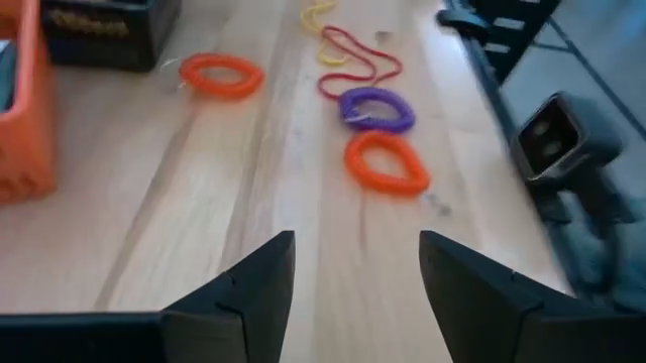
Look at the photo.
**For alignment with the purple coil at column 355, row 96, how should the TCP move sideways and vertically in the tool frame? I need it in cm. Return JSON. Positive means right and down.**
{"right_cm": 1.2, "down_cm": -3.4}

**Operator here: in the gripper camera, should I jog up or down to aim at the orange tray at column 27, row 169? Return JSON.**
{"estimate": "up"}

**How far in the gripper's pointing direction does the orange tray lie beyond the fingertips? I need it in cm. Return JSON.**
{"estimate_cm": 4.6}

**Is the orange tray to the gripper's left or to its right? Return JSON.**
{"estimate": "left"}

**Should the jaws be shifted right to match up with the orange coil at column 396, row 186? Return JSON.**
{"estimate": true}

